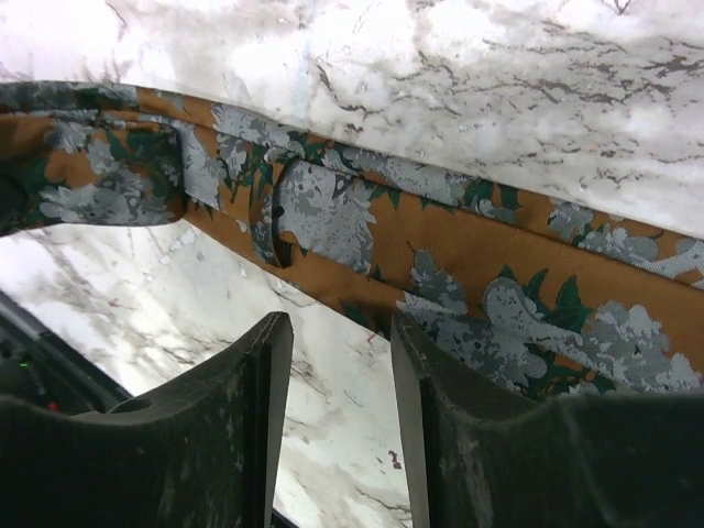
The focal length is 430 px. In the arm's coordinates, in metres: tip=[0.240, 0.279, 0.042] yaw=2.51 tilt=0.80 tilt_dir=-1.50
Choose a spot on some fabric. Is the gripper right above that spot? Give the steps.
Fabric: pixel (556, 297)
Spot straight below the gripper: (369, 305)
Gap right in the picture ≈ 0.065 m
Gap up in the picture ≈ 0.015 m
Picture right, in the arm's axes = (cos(yaw), sin(yaw)) = (cos(2.51), sin(2.51)) = (-0.807, 0.590)
Picture up, in the arm's axes = (-sin(yaw), cos(yaw)) = (-0.590, -0.807)
Move = gap right × picture right + gap up × picture up = 0.065 × (-0.807, 0.590) + 0.015 × (-0.590, -0.807) = (-0.061, 0.026) m
New position = tip + move = (0.240, 0.279) + (-0.061, 0.026) = (0.179, 0.305) m
Distance to move = √((-0.061)² + 0.026²) = 0.066 m
Lined up (within 0.02 m)? 0.066 ≥ 0.02, so no
